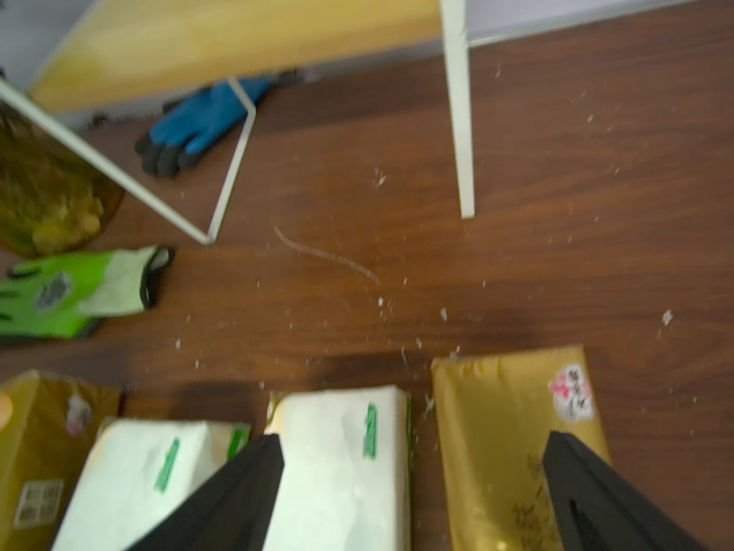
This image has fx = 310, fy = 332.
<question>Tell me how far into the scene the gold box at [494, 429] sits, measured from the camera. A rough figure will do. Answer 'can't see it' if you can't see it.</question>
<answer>~15 cm</answer>
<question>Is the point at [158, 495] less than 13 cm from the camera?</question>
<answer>No</answer>
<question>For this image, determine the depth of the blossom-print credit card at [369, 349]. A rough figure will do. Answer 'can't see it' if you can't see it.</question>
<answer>can't see it</answer>
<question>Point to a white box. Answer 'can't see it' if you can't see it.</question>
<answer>[341, 453]</answer>
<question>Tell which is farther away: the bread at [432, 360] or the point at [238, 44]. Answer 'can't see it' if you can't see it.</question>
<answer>can't see it</answer>
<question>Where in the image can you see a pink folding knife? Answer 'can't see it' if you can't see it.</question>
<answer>can't see it</answer>
